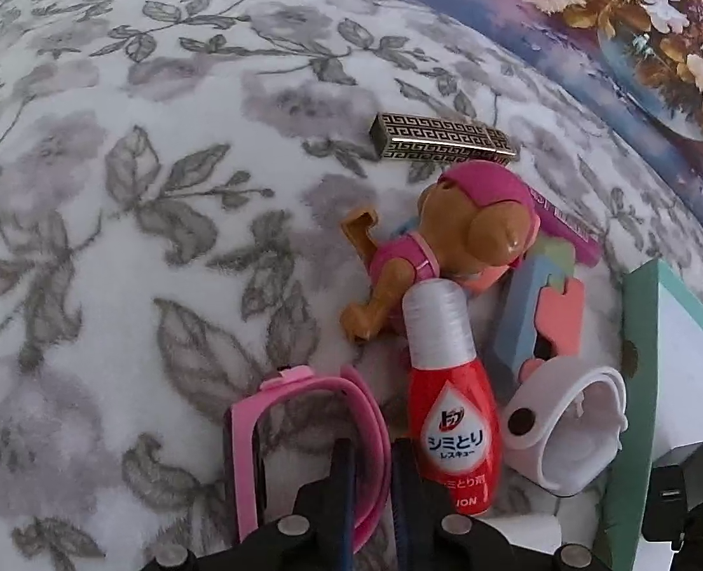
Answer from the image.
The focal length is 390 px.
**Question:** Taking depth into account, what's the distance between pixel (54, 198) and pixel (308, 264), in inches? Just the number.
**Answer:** 4.6

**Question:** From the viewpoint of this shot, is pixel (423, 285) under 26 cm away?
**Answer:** Yes

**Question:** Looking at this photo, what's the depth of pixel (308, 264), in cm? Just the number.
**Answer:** 14.8

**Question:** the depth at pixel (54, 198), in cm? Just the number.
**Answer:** 13.0

